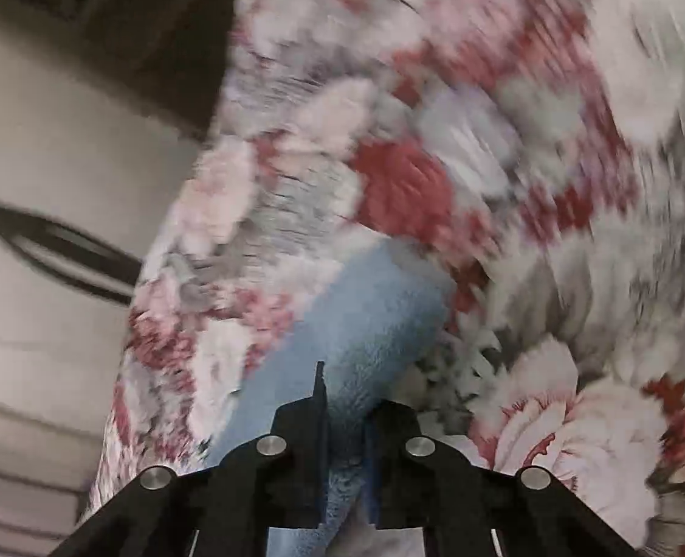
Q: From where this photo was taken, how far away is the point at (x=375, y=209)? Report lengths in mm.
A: The depth is 164 mm.
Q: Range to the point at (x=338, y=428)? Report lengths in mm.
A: The point at (x=338, y=428) sits about 97 mm away.
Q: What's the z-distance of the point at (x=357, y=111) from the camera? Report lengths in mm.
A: 179 mm or so.
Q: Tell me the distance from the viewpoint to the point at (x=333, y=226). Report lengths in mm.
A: The depth is 176 mm.
